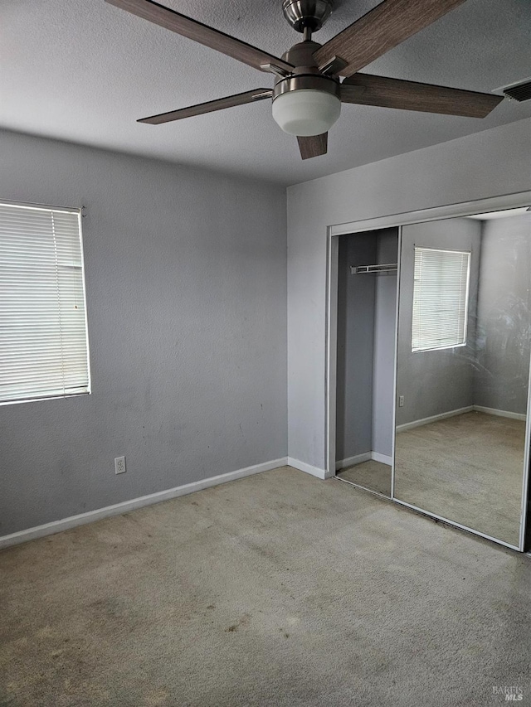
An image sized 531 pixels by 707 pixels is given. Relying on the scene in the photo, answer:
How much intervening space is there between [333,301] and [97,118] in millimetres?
2146

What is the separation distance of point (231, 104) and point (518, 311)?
2037 mm

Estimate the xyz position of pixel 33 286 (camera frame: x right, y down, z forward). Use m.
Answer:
(-1.43, -0.41, 2.88)

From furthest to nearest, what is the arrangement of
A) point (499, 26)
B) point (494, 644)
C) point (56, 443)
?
point (56, 443)
point (494, 644)
point (499, 26)

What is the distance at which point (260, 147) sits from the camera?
2.96m

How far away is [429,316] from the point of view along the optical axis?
319cm

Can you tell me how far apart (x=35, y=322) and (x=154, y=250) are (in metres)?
0.94

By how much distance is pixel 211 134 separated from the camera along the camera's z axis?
272 cm

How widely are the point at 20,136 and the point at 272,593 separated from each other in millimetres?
2937

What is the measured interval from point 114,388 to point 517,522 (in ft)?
8.85

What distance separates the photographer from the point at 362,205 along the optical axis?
3.47 meters

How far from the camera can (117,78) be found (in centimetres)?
201

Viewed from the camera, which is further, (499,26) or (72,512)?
(72,512)

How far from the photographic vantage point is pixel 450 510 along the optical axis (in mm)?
3123

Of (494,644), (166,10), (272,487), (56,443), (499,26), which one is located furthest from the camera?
(272,487)

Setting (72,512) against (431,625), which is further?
(72,512)

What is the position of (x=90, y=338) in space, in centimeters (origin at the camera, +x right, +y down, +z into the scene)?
(-116, -10, 310)

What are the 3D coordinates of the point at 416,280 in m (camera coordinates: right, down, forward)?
(1.05, -0.51, 3.26)

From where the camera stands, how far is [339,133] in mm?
2701

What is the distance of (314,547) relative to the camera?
2.85 metres

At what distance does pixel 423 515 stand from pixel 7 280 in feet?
10.2

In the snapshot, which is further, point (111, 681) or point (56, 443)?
point (56, 443)

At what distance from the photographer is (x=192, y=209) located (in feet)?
11.5
